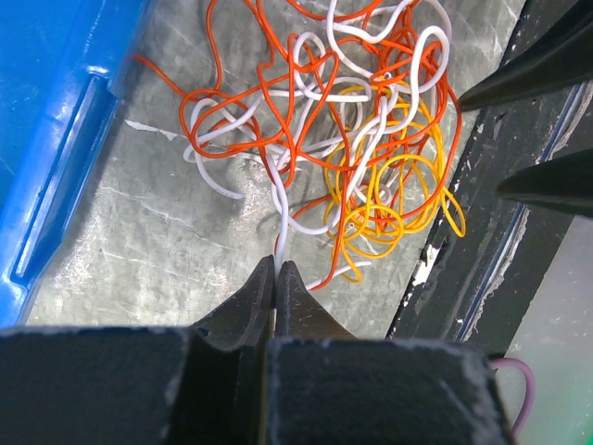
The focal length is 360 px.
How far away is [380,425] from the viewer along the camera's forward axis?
0.03 m

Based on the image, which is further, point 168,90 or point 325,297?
point 325,297

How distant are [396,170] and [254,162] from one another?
8.5cm

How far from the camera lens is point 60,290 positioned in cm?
18.1

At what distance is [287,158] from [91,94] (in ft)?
0.32

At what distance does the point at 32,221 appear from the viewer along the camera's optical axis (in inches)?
4.64

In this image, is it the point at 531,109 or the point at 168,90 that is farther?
the point at 531,109

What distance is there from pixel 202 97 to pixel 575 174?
16.0cm

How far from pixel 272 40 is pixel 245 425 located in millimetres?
159

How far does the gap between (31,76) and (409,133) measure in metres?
0.18

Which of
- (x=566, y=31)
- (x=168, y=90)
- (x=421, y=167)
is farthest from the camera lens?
(x=421, y=167)

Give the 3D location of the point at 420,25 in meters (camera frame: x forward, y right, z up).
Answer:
(0.193, 0.067, 0.107)

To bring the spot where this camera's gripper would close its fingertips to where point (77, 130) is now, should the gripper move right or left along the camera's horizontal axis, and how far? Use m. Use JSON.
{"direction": "left", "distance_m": 0.063}

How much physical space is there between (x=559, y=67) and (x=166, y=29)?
15.0 centimetres

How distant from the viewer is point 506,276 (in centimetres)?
27.1

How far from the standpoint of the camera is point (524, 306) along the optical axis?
0.949 feet

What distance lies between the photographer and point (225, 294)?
0.21 m

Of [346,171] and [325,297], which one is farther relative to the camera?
[325,297]

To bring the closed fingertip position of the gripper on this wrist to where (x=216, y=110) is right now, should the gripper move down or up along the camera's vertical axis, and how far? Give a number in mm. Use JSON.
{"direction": "up", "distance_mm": 72}

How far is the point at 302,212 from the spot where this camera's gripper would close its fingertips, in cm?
6.4

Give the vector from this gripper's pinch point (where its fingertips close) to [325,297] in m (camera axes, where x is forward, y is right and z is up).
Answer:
(0.083, 0.025, -0.029)

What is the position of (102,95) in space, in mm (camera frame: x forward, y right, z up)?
(116, -62, 42)

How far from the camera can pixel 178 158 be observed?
7.00 inches

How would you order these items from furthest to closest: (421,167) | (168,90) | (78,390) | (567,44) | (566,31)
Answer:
(421,167)
(168,90)
(566,31)
(567,44)
(78,390)

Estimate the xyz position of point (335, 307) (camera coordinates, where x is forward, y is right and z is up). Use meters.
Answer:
(0.237, 0.027, -0.054)

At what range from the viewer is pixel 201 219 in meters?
0.19

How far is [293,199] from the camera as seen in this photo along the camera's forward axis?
0.668 ft
